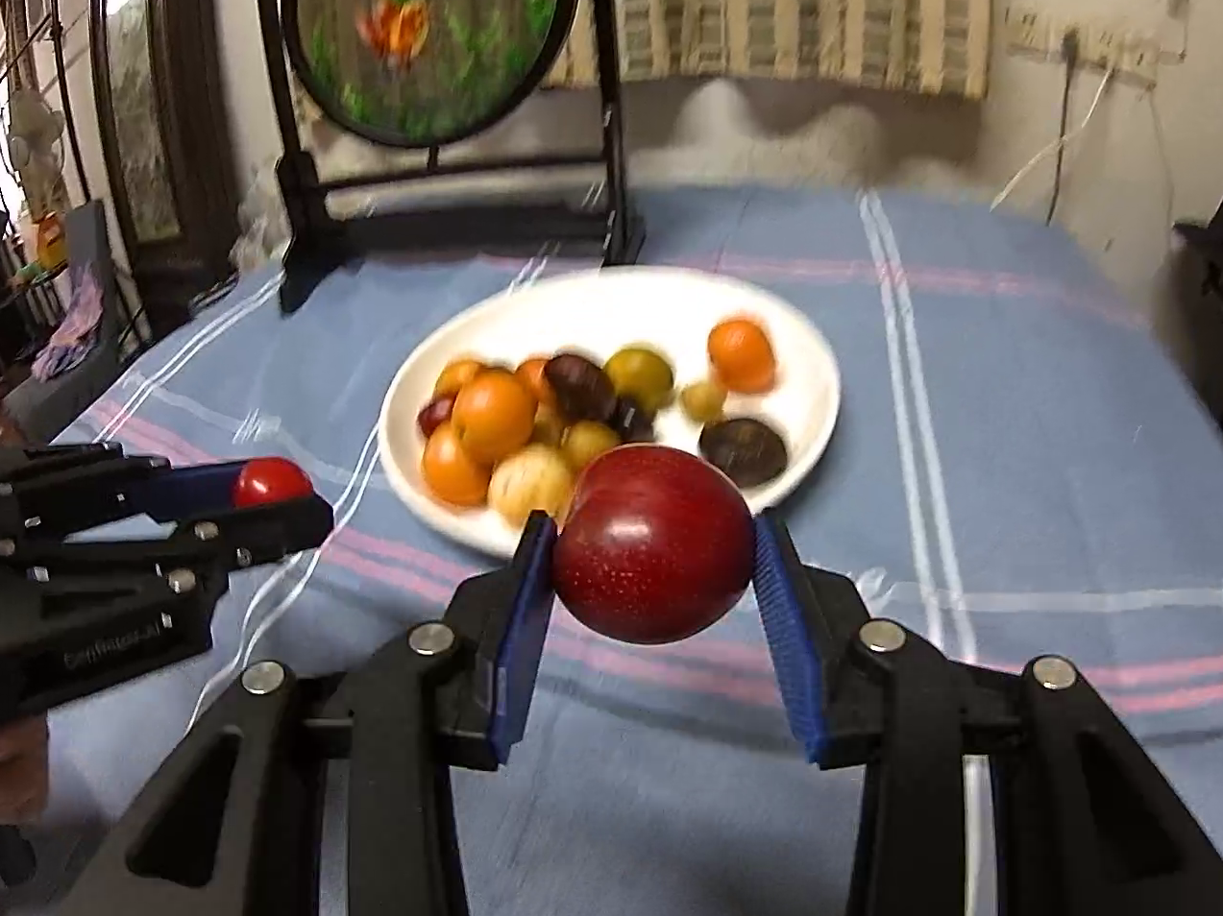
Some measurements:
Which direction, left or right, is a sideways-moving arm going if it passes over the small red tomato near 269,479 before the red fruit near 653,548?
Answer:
Right
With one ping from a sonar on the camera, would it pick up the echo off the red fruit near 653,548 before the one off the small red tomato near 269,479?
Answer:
Yes
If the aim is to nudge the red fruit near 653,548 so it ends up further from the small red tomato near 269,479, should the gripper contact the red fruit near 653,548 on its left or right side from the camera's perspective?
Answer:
Left
